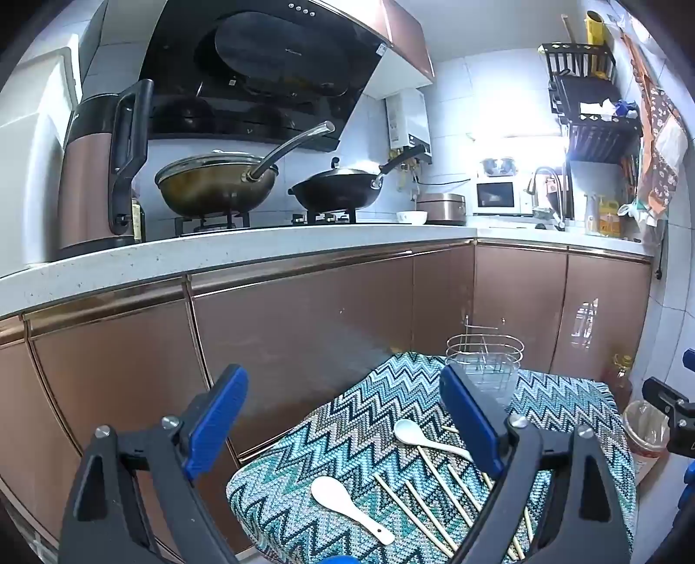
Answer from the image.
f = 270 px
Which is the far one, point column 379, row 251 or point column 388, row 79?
point column 388, row 79
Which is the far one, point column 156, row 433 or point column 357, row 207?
point column 357, row 207
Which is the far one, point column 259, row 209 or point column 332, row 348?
point column 259, row 209
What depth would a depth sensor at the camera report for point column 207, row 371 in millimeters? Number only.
344
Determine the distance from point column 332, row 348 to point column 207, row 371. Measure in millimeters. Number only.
257
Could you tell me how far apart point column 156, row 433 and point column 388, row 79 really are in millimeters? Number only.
1637
